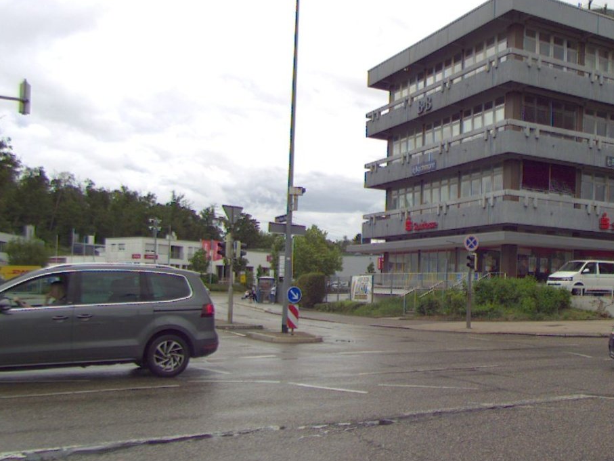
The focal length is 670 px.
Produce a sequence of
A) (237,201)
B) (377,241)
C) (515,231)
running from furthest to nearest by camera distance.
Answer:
(377,241)
(515,231)
(237,201)

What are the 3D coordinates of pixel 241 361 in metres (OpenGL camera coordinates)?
(-1.14, -2.23, -11.94)

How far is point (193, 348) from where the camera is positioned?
11053mm

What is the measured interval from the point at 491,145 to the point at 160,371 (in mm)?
30774

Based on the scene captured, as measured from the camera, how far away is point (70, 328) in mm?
10268

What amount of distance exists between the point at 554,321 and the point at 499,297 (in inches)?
257

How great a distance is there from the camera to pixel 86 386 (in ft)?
31.0

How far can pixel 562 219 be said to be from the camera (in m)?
38.3

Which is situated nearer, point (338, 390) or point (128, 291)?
point (338, 390)

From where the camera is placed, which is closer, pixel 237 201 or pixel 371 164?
pixel 237 201

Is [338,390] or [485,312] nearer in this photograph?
[338,390]

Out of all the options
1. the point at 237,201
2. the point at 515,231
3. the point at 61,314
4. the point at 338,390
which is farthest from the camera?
the point at 515,231

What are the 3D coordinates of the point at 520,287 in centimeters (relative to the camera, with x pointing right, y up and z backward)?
(988, -252, -2983)

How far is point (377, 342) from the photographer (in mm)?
15853

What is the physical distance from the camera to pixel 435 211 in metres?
43.0

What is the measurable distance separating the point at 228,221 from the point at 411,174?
26.1 metres

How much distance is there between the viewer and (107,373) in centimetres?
1060

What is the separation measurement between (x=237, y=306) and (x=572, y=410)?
19.5 feet

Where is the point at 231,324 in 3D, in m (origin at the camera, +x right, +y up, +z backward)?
(-1.23, -1.52, -11.35)

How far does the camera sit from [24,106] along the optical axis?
65.0ft

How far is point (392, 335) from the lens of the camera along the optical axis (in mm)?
18178

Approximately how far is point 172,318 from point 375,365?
3.45 metres

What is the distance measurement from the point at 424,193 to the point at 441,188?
2.31 meters
